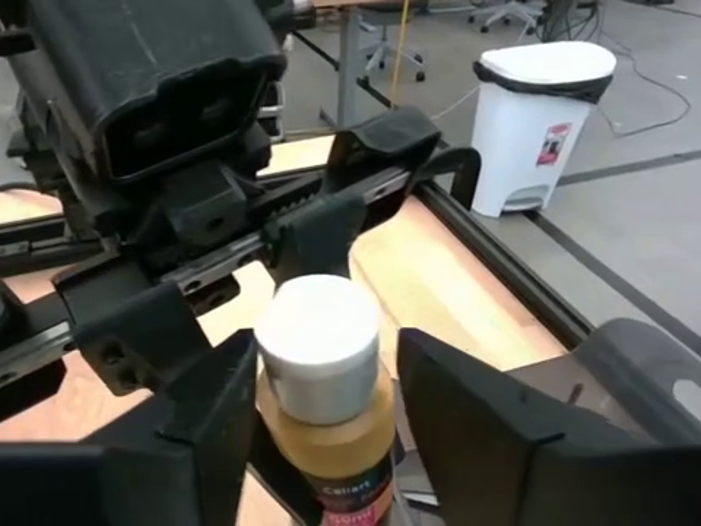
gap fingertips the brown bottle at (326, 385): 1.9 cm
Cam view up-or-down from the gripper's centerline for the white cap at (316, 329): up
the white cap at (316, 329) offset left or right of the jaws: left: 0.4 cm
